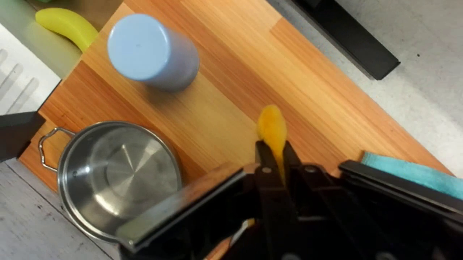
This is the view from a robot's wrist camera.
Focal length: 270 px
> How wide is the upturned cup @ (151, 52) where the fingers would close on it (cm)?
roughly 3.7 centimetres
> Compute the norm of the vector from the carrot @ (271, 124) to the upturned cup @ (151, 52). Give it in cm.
roughly 8.8 centimetres
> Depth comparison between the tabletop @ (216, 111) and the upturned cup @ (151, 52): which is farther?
the tabletop
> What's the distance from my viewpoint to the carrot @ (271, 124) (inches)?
roughly 7.0 inches
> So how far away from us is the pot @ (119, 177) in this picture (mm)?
roughly 225 millimetres
